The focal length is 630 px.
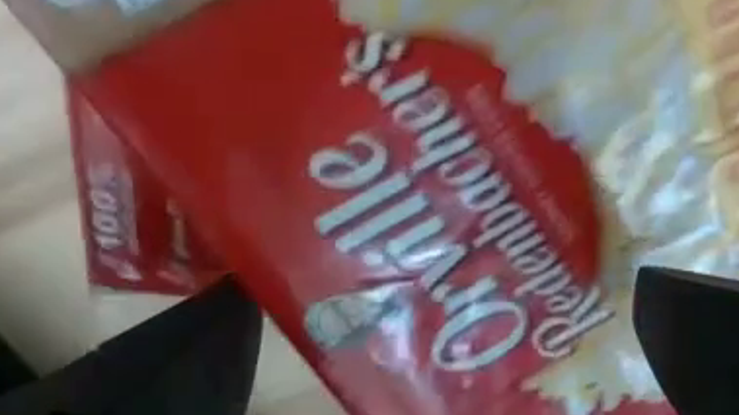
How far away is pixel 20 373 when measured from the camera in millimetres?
162

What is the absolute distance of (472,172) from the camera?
0.329 feet

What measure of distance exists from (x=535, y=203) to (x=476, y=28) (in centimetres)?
3.1

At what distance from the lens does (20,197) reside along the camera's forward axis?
14.7 cm

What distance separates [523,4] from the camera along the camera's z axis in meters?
0.09

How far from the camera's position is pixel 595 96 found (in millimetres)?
99

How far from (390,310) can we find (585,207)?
1.47 inches

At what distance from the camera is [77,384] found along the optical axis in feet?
0.23

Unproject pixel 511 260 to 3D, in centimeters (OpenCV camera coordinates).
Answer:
(2.4, 0.9, 10.7)

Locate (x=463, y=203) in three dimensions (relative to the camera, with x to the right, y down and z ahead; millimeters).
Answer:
(15, -1, 102)

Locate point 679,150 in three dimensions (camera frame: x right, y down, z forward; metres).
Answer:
(0.052, -0.010, 0.104)

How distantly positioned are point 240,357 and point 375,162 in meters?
0.04

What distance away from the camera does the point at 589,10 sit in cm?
9.4

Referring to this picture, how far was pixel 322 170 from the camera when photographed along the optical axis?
0.10 metres

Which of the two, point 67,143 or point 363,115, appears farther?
point 67,143

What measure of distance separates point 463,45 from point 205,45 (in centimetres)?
3.8

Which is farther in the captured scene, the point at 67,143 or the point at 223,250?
the point at 67,143

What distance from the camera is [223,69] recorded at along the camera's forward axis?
0.09 metres

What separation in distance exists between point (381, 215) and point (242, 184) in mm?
22

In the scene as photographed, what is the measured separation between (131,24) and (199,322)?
0.145 ft
